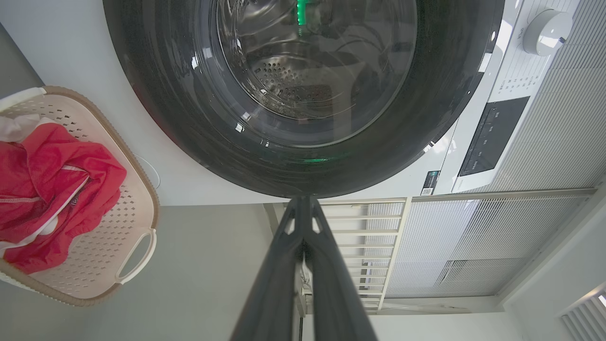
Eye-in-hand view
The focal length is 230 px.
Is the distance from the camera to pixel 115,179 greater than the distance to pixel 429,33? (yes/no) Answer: yes
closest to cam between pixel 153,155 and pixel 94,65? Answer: pixel 94,65
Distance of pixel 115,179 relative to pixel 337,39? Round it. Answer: 0.41 m
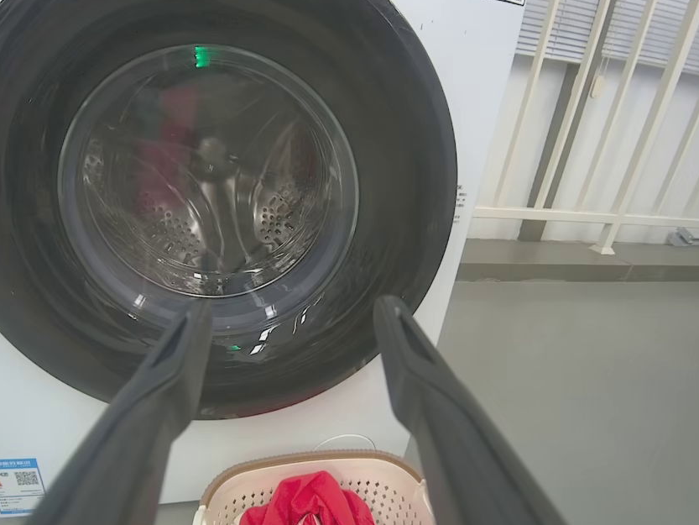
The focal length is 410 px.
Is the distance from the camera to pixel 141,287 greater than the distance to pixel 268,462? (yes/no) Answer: no
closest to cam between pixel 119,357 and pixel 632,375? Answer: pixel 119,357
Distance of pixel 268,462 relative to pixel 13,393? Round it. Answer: 0.31 m
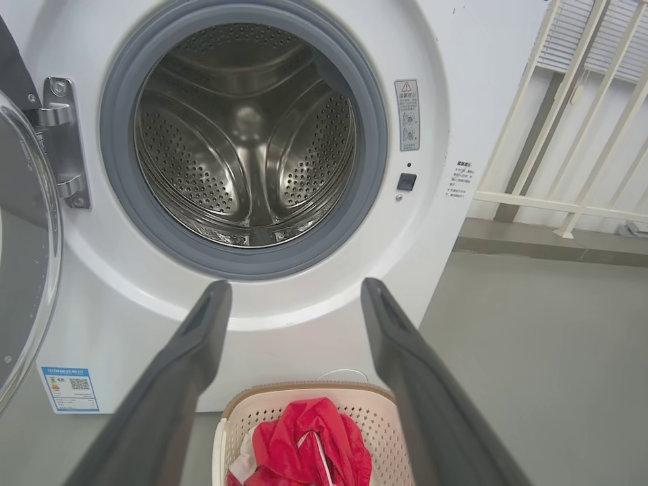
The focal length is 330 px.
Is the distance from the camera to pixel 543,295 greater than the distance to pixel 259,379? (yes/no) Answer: yes
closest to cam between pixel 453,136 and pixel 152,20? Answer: pixel 152,20
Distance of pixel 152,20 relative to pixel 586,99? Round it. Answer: 1.53 m
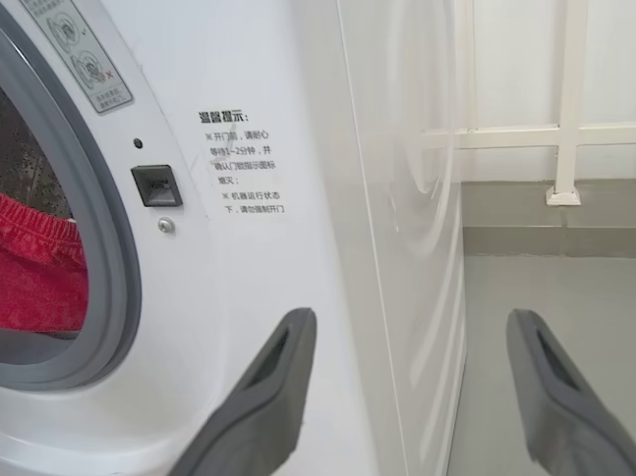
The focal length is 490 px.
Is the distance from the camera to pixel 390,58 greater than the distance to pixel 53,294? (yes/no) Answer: no
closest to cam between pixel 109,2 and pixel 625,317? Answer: pixel 109,2
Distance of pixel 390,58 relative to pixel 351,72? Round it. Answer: 0.07 m
